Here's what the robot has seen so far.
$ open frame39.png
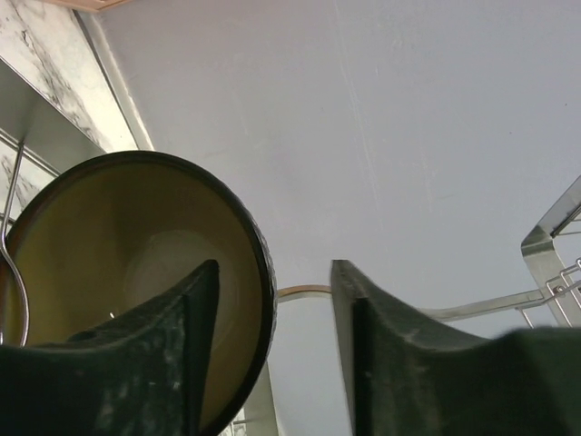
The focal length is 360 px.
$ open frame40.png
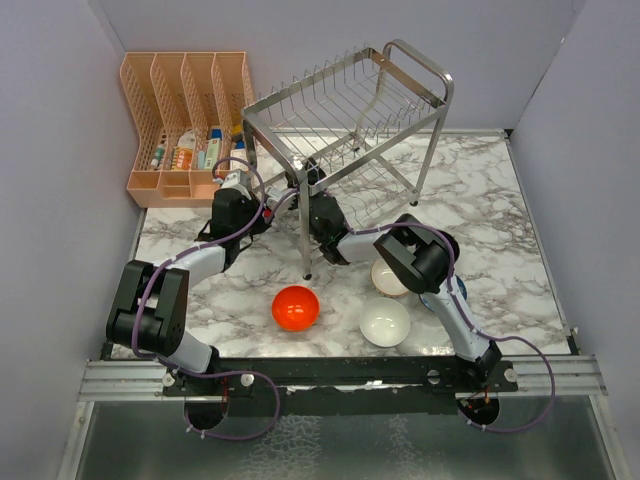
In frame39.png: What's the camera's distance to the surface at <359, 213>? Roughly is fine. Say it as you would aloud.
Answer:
Four hundred fifty-four millimetres
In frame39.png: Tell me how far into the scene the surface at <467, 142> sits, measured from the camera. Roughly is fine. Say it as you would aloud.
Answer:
Four hundred nineteen millimetres
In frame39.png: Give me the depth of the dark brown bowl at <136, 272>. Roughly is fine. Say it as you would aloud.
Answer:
One hundred fifty-five millimetres
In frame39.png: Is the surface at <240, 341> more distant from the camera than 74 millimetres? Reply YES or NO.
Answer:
YES
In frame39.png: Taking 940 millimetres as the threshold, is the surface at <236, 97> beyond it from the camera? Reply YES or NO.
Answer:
NO
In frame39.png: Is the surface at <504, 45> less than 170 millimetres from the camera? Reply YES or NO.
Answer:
NO
